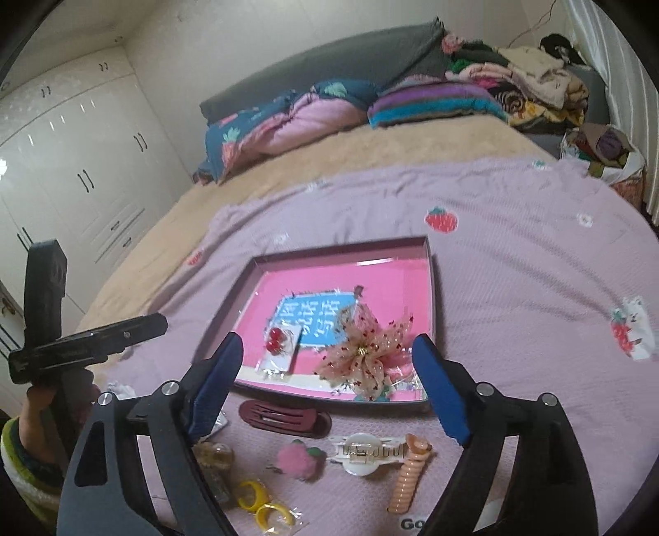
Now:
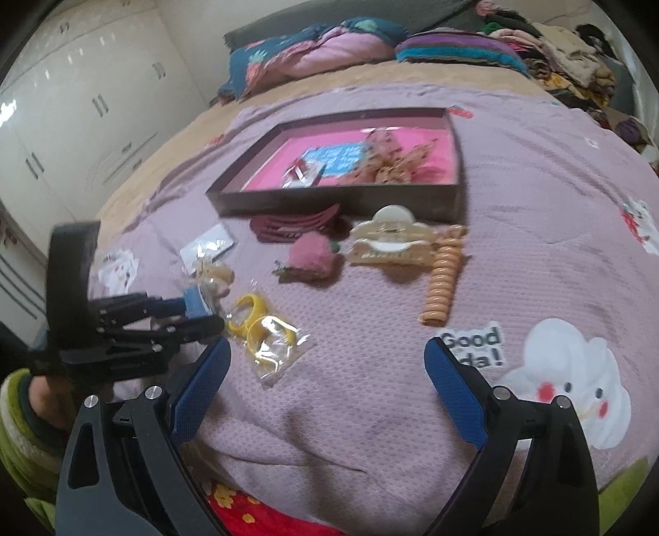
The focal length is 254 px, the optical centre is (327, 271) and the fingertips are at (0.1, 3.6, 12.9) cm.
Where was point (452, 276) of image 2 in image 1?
[416, 477]
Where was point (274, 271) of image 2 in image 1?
[267, 468]
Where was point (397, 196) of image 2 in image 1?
[369, 405]
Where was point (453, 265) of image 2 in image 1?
[417, 470]
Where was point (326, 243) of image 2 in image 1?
[308, 456]
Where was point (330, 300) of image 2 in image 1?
[316, 492]
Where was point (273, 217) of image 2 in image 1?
[258, 402]
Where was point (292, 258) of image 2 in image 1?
[280, 464]
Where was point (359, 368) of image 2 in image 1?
out of view
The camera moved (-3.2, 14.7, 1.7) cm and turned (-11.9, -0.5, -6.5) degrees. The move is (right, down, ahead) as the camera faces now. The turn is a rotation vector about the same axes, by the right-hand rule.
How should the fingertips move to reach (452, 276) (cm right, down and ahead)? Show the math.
Same point in image 1: (416, 477)
Lens distortion: too large to triangulate
Depth ~ 16.6 cm
Right of the camera ~ 9.0 cm
Down from the camera ~ 0.4 cm
From the fingertips = (right, down, depth) - fingertips = (9.0, 0.4, 16.6) - (0.1, 3.6, 12.9) = (8.9, -3.2, 3.7) cm
Would the fingertips close on that exact spot? no
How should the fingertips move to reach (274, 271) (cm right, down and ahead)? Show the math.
Same point in image 1: (267, 468)
Lens distortion: too large to triangulate
Depth ~ 21.9 cm
Right of the camera = (x - centre x) * depth / focal length = (274 - 327) * 21.9 / 254 = -4.6 cm
Down from the camera = (y - centre y) * depth / focal length = (271 - 271) * 21.9 / 254 = 0.0 cm
From the fingertips = (right, down, depth) - fingertips = (-4.6, 0.0, 21.9) - (0.1, 3.6, 12.9) = (-4.7, -3.6, 9.0) cm
Would the fingertips close on that exact spot? no
